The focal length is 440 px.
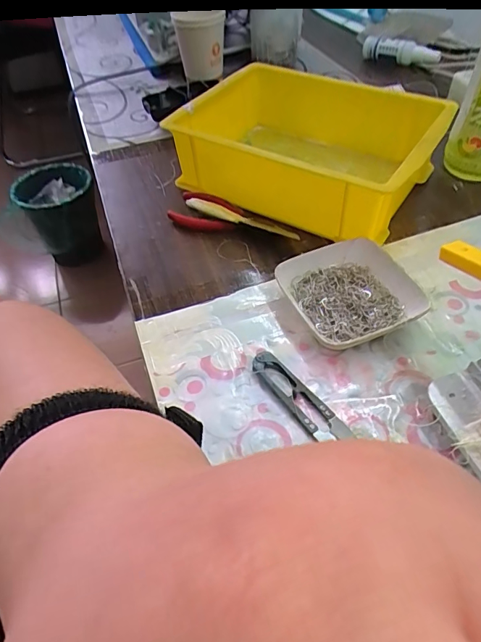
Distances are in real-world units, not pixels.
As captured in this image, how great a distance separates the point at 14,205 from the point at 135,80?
2.496 ft

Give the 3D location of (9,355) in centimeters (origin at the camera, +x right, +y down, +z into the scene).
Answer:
(-10.1, 1.5, 19.3)

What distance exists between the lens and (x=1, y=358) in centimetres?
19.2

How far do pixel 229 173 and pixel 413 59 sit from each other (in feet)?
1.428

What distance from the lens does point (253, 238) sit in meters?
0.426

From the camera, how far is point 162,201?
1.569 feet

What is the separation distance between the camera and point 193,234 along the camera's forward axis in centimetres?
44.2

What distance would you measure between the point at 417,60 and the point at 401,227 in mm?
395

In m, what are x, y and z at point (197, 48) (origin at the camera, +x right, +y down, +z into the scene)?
(-0.055, -0.348, 0.566)

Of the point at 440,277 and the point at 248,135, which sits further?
the point at 248,135

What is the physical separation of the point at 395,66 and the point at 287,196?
1.408 feet

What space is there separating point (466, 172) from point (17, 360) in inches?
18.19

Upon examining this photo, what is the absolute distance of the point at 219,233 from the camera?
1.412 ft

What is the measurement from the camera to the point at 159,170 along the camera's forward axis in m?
0.499

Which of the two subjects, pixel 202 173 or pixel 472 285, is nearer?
pixel 472 285

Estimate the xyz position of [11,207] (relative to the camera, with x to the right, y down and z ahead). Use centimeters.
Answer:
(-63.1, -31.3, 122.3)

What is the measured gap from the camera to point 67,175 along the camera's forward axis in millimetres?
1355

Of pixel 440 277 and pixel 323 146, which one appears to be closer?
pixel 440 277

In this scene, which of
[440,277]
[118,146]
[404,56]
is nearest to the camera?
[440,277]

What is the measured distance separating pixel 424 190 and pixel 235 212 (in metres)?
0.207

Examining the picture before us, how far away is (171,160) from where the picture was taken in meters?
0.524

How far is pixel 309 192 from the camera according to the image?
40.3 cm

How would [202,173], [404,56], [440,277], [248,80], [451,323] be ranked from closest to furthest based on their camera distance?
[451,323]
[440,277]
[202,173]
[248,80]
[404,56]
